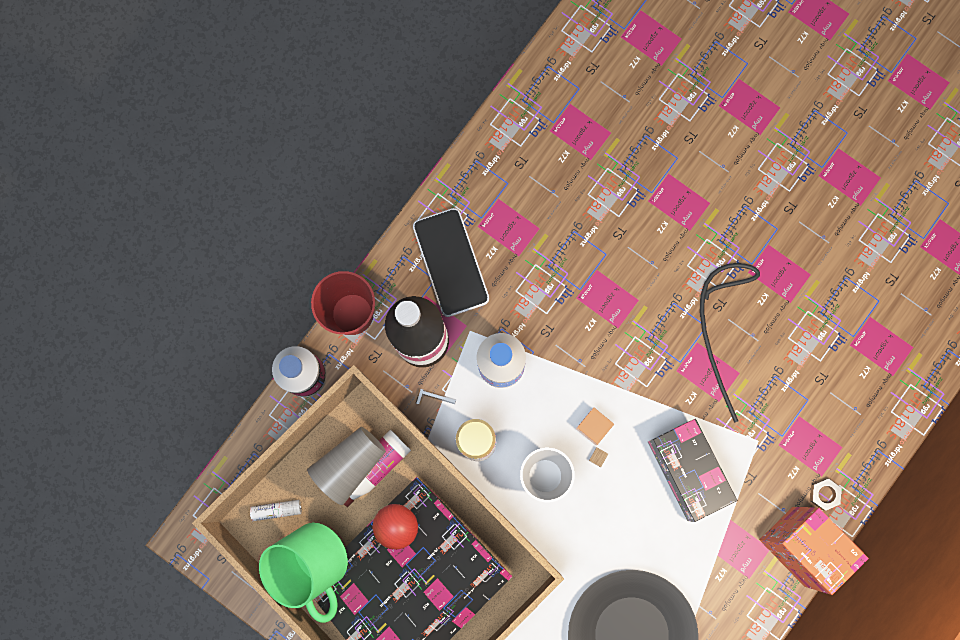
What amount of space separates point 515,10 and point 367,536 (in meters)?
1.503

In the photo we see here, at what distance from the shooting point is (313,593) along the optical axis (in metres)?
1.746

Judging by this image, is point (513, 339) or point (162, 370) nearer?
point (513, 339)

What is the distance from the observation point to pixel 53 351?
2.884 m

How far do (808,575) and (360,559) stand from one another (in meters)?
0.596

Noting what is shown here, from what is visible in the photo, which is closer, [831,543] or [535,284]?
[831,543]

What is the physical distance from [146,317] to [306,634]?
1288mm

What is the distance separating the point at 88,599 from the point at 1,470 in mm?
332

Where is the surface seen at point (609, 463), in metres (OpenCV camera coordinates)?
(0.184, 0.204, 1.913)

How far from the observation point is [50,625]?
2.809 meters

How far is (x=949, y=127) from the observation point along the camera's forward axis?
1.967 m

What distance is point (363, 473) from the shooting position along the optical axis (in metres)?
1.830

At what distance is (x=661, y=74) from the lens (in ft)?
6.518

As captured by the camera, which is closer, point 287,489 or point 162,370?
point 287,489

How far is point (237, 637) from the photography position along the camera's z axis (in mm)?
2798

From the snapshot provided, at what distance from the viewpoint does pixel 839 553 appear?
1730mm

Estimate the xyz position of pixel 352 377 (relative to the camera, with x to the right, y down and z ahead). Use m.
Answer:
(-0.174, 0.078, 1.837)
